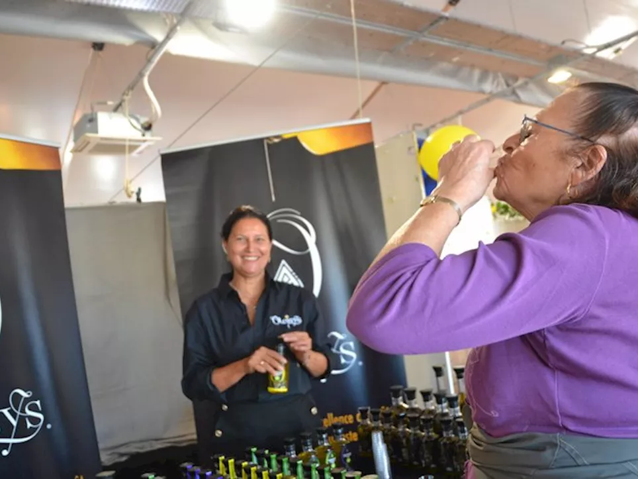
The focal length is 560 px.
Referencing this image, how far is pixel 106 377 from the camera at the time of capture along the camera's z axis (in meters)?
3.95

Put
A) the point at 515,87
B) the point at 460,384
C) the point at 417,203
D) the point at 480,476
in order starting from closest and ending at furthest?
the point at 480,476
the point at 460,384
the point at 417,203
the point at 515,87

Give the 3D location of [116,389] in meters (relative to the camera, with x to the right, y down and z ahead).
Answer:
(-1.39, 1.04, 3.97)

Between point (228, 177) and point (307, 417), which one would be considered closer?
point (307, 417)

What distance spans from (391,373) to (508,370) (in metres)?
2.44

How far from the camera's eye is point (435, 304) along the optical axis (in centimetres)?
72

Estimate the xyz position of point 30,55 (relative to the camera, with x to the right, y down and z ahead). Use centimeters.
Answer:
(-232, -149, 470)

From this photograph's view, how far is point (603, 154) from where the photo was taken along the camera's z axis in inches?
33.6

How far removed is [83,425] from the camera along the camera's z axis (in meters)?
2.66

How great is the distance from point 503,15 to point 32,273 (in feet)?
12.1

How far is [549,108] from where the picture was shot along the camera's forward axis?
0.94 m

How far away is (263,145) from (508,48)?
271 cm

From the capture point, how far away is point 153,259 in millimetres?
4142

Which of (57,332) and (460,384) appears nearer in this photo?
(460,384)

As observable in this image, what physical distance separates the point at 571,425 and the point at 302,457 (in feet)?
3.41

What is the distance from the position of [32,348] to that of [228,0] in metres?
2.21

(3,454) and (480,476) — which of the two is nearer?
(480,476)

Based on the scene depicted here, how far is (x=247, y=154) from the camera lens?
127 inches

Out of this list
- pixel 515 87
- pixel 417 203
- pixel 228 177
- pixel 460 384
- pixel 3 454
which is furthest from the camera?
pixel 515 87

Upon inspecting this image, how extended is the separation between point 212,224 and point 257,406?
4.00 ft

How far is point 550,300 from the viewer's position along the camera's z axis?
72cm

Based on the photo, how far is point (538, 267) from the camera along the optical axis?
712mm

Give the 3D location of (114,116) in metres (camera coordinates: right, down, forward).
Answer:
(-1.52, -0.92, 4.29)
